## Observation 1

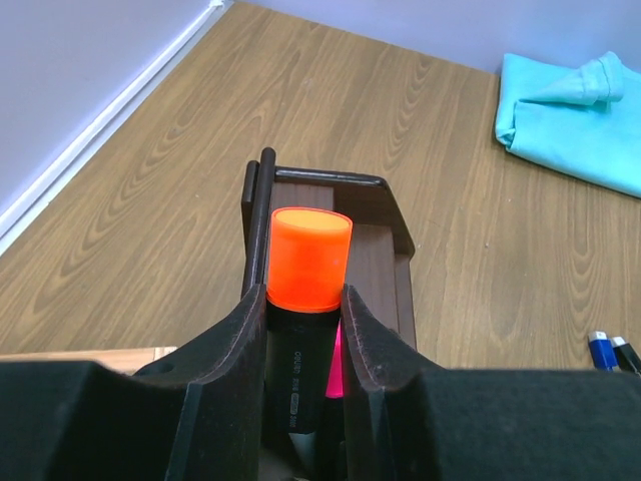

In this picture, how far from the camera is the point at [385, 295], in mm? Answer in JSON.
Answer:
{"answer_mm": 263}
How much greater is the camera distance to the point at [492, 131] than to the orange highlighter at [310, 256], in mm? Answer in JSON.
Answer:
{"answer_mm": 350}
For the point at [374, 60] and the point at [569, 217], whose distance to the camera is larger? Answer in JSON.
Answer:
{"answer": "point at [374, 60]"}
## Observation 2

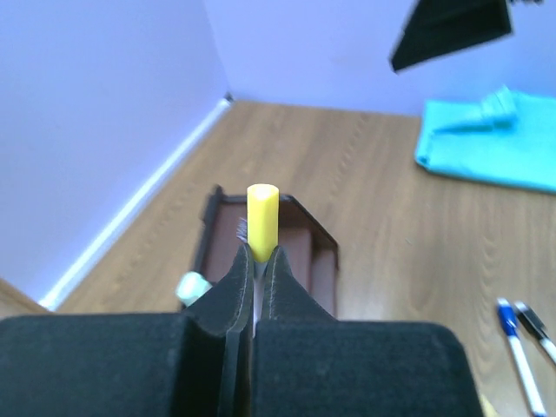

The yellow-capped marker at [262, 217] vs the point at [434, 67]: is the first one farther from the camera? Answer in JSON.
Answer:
{"answer": false}
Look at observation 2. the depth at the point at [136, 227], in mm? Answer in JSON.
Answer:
{"answer_mm": 543}
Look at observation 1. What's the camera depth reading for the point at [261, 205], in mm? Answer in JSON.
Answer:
{"answer_mm": 223}
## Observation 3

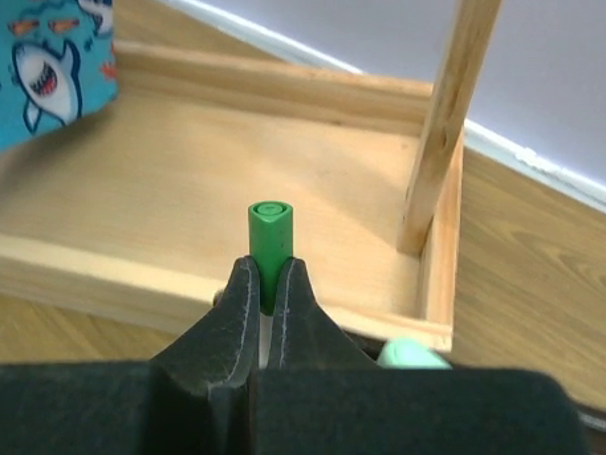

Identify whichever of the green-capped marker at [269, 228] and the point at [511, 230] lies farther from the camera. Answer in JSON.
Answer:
{"answer": "point at [511, 230]"}
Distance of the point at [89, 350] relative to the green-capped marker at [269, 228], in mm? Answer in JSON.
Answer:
{"answer_mm": 246}
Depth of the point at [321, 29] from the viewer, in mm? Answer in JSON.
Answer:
{"answer_mm": 519}
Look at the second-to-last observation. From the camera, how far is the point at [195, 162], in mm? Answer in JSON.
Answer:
{"answer_mm": 631}
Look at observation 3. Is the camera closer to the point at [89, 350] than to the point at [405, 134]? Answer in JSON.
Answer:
{"answer": true}
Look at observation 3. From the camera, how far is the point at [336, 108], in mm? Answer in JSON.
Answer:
{"answer_mm": 447}
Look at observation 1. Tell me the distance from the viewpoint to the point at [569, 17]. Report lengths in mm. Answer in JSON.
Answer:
{"answer_mm": 491}
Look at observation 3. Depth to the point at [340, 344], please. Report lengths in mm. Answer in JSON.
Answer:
{"answer_mm": 87}
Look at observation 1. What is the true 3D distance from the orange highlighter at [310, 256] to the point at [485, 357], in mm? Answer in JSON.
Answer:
{"answer_mm": 273}
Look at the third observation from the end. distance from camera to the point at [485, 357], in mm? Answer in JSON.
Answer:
{"answer_mm": 335}
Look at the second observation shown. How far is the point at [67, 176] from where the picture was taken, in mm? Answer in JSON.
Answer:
{"answer_mm": 481}
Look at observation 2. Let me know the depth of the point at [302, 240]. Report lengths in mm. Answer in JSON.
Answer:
{"answer_mm": 360}
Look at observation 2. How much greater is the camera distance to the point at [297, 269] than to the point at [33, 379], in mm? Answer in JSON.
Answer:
{"answer_mm": 308}
